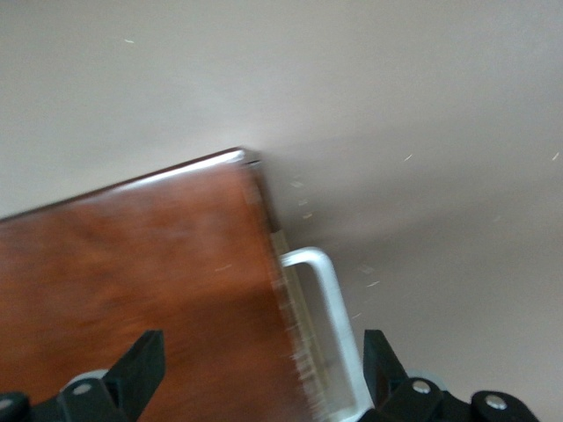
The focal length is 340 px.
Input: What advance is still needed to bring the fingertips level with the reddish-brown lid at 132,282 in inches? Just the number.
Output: 2.2
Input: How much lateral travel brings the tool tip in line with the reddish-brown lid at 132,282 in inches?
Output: left: 3.4
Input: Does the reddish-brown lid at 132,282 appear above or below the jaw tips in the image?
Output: above
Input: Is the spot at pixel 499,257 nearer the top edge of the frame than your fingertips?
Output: yes
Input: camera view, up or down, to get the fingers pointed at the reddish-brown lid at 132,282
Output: up
